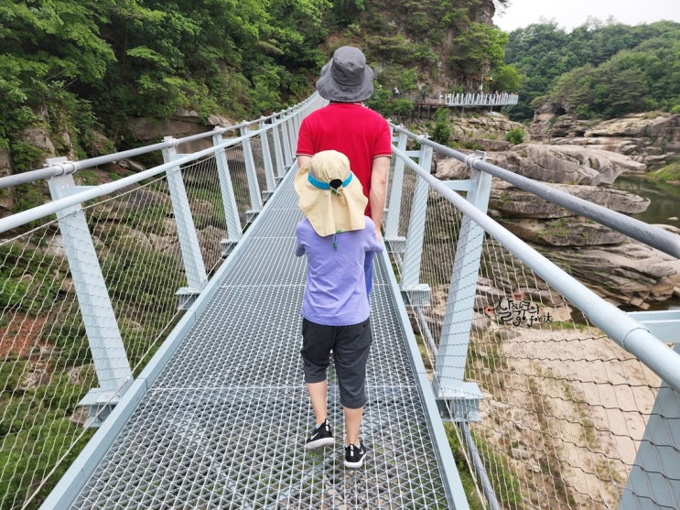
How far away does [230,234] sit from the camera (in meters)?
4.12

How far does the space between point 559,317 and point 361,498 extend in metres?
12.0

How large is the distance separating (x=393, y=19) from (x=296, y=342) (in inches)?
1371

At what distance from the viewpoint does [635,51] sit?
50.8m

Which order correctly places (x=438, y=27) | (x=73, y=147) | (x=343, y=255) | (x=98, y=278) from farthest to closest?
(x=438, y=27) → (x=73, y=147) → (x=98, y=278) → (x=343, y=255)

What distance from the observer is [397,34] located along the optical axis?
3033 centimetres

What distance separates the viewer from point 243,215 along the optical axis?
216 inches

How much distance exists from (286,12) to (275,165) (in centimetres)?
2061

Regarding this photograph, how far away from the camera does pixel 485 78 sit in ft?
114

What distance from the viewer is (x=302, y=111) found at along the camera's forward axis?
38.3ft

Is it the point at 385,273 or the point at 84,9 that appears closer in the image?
the point at 385,273

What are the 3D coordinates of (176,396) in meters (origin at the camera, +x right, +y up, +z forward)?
(-0.87, -0.76, 2.09)

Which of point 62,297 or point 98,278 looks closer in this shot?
point 98,278

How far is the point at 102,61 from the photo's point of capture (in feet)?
21.4

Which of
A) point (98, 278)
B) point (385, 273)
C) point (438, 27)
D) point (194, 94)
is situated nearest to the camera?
point (98, 278)

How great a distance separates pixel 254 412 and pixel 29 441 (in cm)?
275

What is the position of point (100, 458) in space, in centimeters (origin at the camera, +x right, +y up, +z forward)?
(-105, -89, 171)

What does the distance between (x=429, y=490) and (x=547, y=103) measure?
5705cm

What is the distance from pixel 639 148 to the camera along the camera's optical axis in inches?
1396

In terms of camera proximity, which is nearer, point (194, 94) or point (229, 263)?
point (229, 263)

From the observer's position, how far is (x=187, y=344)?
99.1 inches

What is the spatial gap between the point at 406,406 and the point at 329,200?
1.24 metres

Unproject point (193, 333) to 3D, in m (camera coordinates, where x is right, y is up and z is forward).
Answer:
(-0.98, -0.53, 2.63)
